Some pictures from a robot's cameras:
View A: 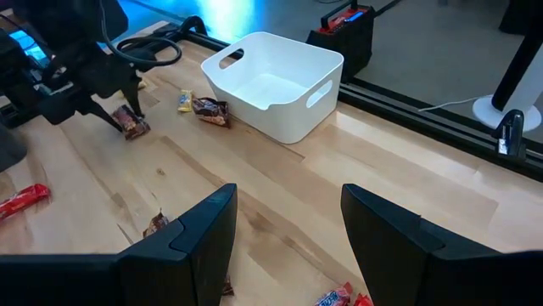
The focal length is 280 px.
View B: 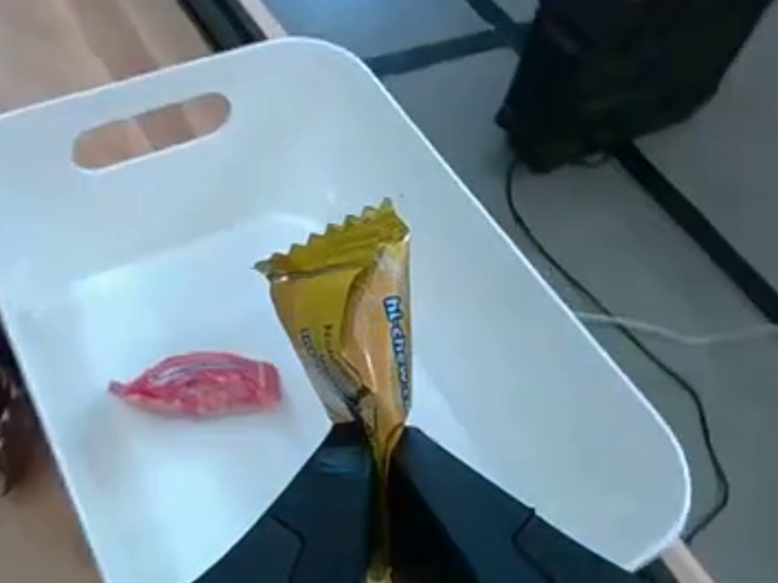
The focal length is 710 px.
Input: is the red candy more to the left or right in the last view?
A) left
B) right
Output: A
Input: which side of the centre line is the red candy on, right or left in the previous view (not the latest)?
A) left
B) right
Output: A
